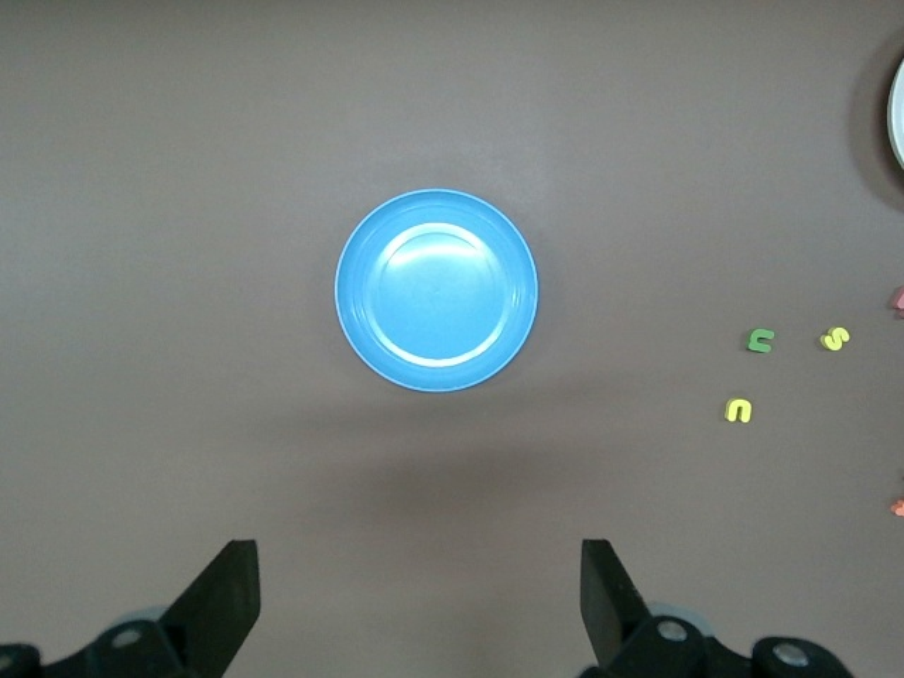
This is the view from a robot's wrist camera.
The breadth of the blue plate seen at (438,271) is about 19.7 centimeters.
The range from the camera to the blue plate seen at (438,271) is 54.8 centimeters.
